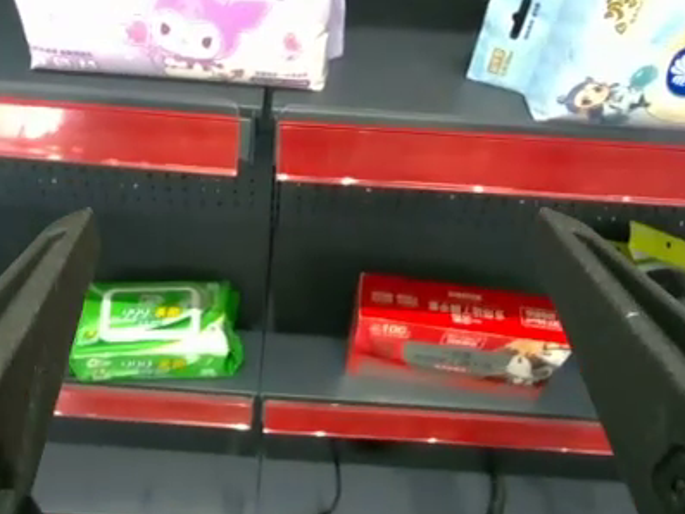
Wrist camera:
Q1. Which object, the point at column 18, row 107 or the red box located at column 458, row 328, has more distance to the camera?
A1. The red box located at column 458, row 328.

Q2. Which object, the point at column 401, row 349 or the point at column 26, row 154, has more distance to the camera?
A2. The point at column 401, row 349.

Q3. Which object, the point at column 444, row 204 or the point at column 99, row 435, has more distance to the camera?
A3. The point at column 99, row 435.

